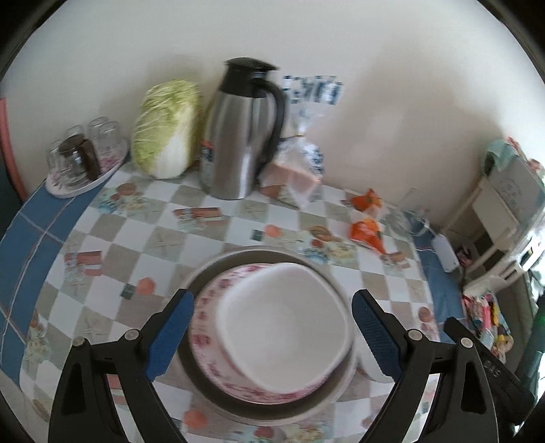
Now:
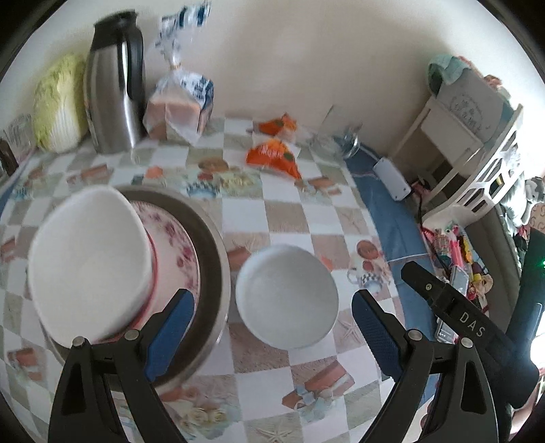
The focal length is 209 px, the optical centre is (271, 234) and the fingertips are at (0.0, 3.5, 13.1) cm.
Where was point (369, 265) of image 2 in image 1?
[424, 326]
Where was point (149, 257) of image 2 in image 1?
[346, 332]
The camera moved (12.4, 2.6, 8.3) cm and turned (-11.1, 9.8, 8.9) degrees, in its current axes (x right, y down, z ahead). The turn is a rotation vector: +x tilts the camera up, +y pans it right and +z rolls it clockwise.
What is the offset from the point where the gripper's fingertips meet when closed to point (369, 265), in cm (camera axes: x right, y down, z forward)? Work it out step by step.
In image 1: (424, 326)
Lens distortion: too large to triangulate
Estimated depth ≈ 32.7 cm
Right of the camera ≈ 16.6 cm
Down from the camera ≈ 5.3 cm
From the fingertips = (right, down, depth) - fingertips = (16.6, 5.3, 32.7) - (0.0, 3.5, 13.1) = (16.6, 1.8, 19.6) cm
Would the fingertips close on that exact spot? no
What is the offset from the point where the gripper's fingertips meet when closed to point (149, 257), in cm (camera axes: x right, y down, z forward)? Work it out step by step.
In image 1: (346, 332)
Lens distortion: too large to triangulate
Estimated depth ≈ 11.1 cm
Right of the camera ≈ -7.4 cm
Down from the camera ≈ 1.4 cm
From the fingertips = (right, down, depth) - fingertips = (-7.4, 1.4, 11.1) - (0.0, 3.5, 13.1) = (-7.4, -2.1, -2.0) cm
Would the fingertips close on that exact spot? no
